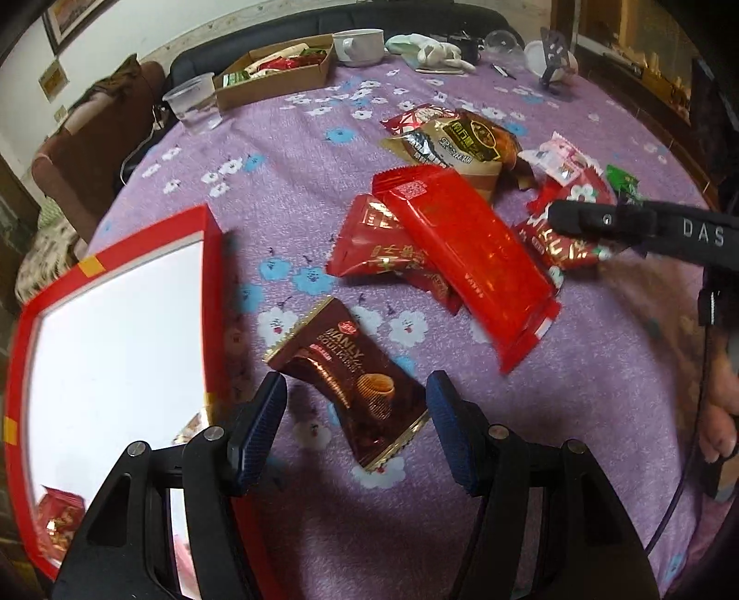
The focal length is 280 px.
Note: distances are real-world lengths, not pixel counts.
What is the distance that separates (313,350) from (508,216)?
15.1 centimetres

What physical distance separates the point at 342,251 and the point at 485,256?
72 millimetres

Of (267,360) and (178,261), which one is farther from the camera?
(178,261)

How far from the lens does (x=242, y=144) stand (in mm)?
243

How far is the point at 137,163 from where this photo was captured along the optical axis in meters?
0.818

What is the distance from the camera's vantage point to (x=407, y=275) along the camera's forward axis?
14.5cm

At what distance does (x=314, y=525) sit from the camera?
9.6 centimetres

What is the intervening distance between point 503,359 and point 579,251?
7.5 centimetres

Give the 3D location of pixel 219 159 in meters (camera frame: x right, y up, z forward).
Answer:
(-0.136, 0.143, 0.236)

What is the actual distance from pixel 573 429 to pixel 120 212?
42.3cm

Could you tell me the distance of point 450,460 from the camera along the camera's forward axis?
0.078m

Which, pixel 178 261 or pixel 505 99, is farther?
pixel 505 99

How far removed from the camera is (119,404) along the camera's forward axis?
12.2 centimetres

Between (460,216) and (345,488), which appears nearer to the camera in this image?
(345,488)

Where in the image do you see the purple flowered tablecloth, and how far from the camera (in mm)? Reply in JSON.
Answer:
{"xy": [287, 184], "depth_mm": 200}

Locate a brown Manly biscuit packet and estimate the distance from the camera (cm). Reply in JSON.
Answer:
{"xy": [355, 393], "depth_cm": 11.0}

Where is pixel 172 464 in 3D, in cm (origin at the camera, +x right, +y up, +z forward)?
(-5.5, -4.8, 6.2)

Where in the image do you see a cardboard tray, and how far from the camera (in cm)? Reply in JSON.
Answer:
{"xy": [276, 78], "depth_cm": 28.9}

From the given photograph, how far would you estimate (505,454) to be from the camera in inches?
2.46

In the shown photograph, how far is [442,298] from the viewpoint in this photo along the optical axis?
140 mm
